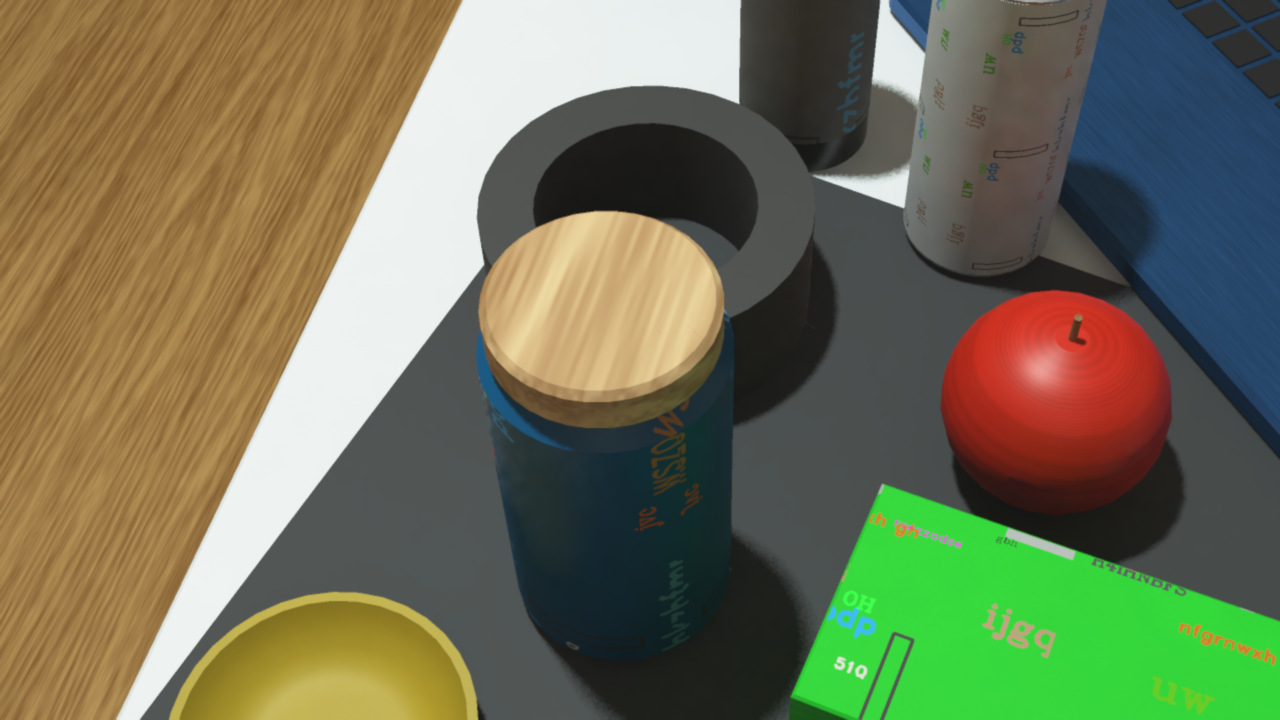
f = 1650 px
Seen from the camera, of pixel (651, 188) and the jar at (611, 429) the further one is pixel (651, 188).
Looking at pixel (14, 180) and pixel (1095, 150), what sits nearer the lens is pixel (1095, 150).
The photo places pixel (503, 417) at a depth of 42 cm.
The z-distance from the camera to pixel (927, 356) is 57 cm.
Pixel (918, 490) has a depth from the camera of 54 cm.
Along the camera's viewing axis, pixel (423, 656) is 50 cm out.
